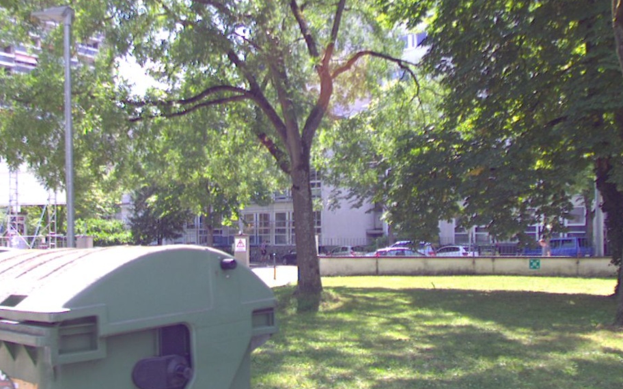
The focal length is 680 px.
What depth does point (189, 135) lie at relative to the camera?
18.0 meters

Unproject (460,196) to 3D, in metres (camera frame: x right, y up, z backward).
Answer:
(3.57, -0.06, -16.90)

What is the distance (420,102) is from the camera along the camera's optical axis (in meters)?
22.4

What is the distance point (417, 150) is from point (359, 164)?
12.4 ft

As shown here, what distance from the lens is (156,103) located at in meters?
14.9

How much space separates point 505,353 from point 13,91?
10.2 m

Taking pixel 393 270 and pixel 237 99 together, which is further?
pixel 393 270

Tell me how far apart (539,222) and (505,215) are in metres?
0.84

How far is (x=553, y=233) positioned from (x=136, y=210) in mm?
44951

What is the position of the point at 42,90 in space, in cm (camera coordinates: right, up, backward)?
(-512, 193, -1276)

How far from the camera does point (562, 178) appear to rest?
1453 cm

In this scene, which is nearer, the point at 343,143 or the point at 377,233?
the point at 343,143

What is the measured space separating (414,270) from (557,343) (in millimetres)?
19717

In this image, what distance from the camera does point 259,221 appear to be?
6043cm

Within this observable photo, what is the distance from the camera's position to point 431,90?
21409 millimetres

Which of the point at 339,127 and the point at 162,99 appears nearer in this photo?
the point at 162,99

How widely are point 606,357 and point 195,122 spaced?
472 inches

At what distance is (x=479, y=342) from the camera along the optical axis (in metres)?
8.39

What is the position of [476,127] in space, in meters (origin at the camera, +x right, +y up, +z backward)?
(4.22, 1.64, -18.11)

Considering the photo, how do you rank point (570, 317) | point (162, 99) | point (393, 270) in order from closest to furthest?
point (570, 317), point (162, 99), point (393, 270)

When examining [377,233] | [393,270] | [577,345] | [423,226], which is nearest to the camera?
[577,345]

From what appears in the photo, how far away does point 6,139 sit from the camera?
39.8 feet

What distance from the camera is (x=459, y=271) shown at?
1087 inches
